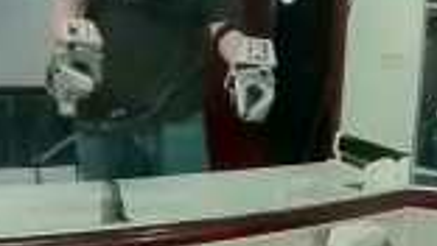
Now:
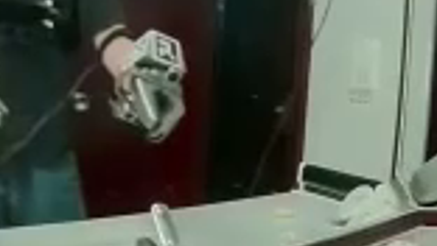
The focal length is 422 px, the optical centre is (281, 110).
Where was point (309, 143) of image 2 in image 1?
[346, 112]
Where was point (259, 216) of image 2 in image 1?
[281, 178]
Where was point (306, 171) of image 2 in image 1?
[342, 141]
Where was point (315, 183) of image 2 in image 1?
[348, 153]
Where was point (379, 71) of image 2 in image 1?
[411, 33]
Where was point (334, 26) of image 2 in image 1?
out of view
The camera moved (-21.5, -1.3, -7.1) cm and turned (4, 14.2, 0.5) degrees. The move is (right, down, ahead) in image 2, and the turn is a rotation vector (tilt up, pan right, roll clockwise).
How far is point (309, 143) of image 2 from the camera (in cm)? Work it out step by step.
Match in image 1: (346, 112)
Lens distortion: small
Corrected for the turn = (346, 112) rotated by (-4, -14.2, -0.5) degrees = (241, 141)
Parallax in x = 241 − 309 = -68 px
Pixels from centre = 241 − 281 = -40 px
Depth = (focal length × move right − pixels from centre × move ahead) ÷ parallax = (422 × (-21.5) − (-40) × (-7.1)) ÷ (-68) = (-9073 − 284) ÷ (-68) = -9357 ÷ (-68) = 137.6 cm
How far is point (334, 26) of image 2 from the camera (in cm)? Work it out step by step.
Match in image 1: out of view, so can't triangulate
Depth ≈ 130.1 cm
